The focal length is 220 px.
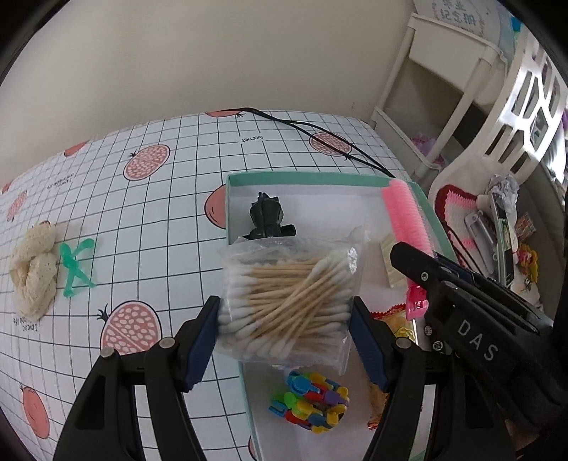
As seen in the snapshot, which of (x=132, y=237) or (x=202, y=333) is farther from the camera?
(x=132, y=237)

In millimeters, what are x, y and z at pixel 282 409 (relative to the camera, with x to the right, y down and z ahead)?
(0, 104, 108)

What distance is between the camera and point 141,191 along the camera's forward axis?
0.200 metres

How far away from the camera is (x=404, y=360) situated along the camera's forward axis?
2.43 inches

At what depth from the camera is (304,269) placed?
10.5 centimetres

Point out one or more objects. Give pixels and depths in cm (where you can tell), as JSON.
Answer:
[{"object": "cream scrunchie", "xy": [34, 269]}, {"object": "black cable", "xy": [320, 138]}, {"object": "green-rimmed white tray", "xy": [305, 177], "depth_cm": 20.6}, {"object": "black clip", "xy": [266, 216], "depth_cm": 17.2}, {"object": "green clip", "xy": [74, 266]}, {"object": "pink hair roller", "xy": [407, 220], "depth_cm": 13.8}]

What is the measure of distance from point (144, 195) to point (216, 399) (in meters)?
0.207

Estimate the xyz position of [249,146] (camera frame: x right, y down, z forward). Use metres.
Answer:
(-0.044, -0.125, 0.258)

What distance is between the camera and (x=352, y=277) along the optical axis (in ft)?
0.354

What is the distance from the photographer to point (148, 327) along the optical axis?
13.8cm

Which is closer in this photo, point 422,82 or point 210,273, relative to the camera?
point 210,273

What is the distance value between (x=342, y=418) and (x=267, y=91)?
0.495 m

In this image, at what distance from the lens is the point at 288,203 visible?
0.699 ft

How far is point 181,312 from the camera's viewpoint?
0.150 metres

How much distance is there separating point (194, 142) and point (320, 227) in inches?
7.84

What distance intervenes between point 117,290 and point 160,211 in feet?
0.287

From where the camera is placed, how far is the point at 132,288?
5.90 inches

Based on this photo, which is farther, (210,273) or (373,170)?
(373,170)
